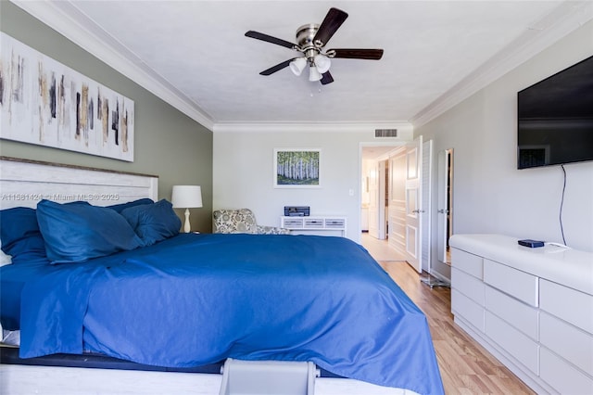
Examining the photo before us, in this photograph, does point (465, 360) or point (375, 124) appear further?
point (375, 124)

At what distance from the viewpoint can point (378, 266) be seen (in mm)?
1707

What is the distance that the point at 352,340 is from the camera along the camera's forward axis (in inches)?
49.0

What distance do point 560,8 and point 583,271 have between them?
1.72 m

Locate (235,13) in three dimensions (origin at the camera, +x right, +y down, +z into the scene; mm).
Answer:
(-422, -1280, 1783)

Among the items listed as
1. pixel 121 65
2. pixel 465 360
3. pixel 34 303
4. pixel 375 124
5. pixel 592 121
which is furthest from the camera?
pixel 375 124

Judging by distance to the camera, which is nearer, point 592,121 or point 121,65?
point 592,121

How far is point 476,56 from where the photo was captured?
234cm

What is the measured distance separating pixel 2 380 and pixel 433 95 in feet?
14.6

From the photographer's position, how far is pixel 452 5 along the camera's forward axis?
1697mm

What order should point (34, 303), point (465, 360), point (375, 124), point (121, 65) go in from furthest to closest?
point (375, 124) → point (121, 65) → point (465, 360) → point (34, 303)

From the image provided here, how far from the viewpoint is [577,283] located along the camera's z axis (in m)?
1.31

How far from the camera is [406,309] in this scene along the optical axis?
1.23 meters

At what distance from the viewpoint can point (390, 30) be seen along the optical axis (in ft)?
6.43

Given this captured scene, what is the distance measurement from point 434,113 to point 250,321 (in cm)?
384

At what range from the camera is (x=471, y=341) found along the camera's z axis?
2102 mm

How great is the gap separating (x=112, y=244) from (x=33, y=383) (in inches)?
29.9

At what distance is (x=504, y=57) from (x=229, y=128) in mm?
3900

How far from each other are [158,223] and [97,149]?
2.57 ft

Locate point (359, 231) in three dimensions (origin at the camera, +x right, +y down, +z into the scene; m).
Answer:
(1.16, 0.62, 4.67)

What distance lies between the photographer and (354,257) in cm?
171

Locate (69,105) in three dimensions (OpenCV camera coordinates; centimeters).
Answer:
(-167, -68, 188)

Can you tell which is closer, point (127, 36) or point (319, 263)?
point (319, 263)
